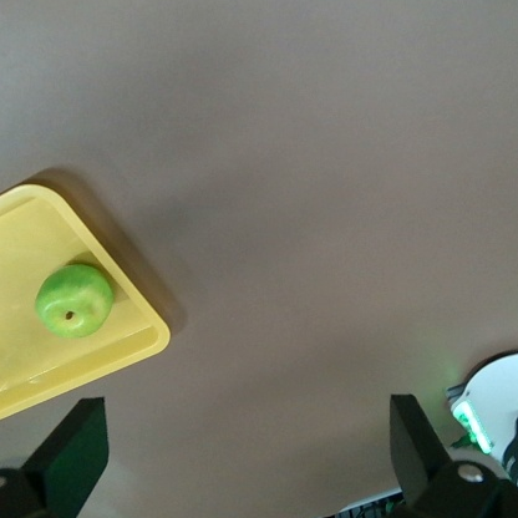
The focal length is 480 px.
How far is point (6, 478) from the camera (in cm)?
10.5
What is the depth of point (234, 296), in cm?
61.1
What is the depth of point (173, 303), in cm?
61.1
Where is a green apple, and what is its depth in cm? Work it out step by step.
Location: (74, 301)
Endpoints: (48, 328), (102, 273)
Size in the image = √((102 - 48)² + (328 - 273)²) = 77 px
Actual size ≈ 8.2 cm
Distance = focal length · actual size / size in the image = 480 · 8.2 / 77 = 51.1 cm
